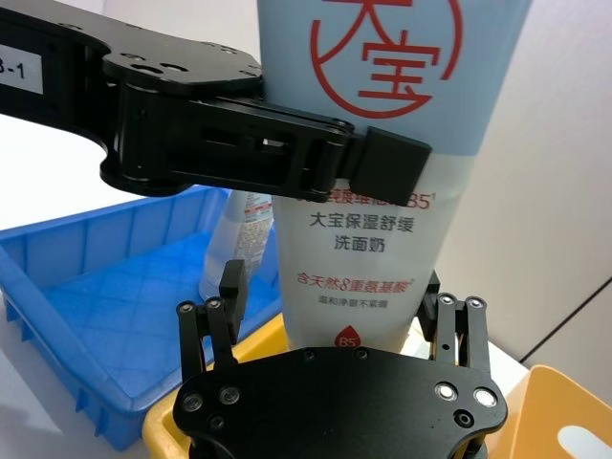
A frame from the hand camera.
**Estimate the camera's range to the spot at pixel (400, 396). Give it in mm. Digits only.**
109

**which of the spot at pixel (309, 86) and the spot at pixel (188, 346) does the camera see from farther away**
spot at pixel (188, 346)

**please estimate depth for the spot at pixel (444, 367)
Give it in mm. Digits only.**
117

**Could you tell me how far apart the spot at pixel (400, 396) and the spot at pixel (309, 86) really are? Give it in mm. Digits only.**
90

